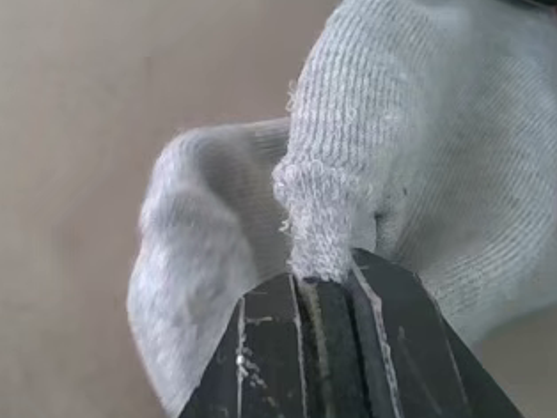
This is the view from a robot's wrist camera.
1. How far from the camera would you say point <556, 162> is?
Close to 15.8 centimeters.
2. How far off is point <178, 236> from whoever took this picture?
Roughly 11.3 centimeters.
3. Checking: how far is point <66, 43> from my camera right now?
I'd say 16.4 centimeters.
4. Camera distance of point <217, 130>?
13.4 centimeters or so.
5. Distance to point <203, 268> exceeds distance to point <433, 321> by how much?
3.8 centimeters farther.
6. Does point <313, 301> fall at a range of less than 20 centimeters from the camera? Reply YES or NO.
YES
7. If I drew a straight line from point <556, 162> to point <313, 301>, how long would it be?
~10.0 centimeters
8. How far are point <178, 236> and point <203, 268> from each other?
0.7 centimeters
